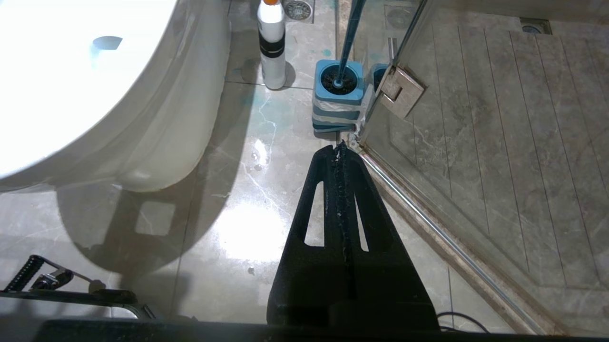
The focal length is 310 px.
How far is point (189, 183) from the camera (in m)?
0.72
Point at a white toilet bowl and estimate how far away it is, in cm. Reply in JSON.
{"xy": [108, 110], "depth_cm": 33.7}
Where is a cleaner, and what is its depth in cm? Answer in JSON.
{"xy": [271, 15], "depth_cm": 61.0}
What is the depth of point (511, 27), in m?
0.33
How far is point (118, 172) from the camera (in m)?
0.45
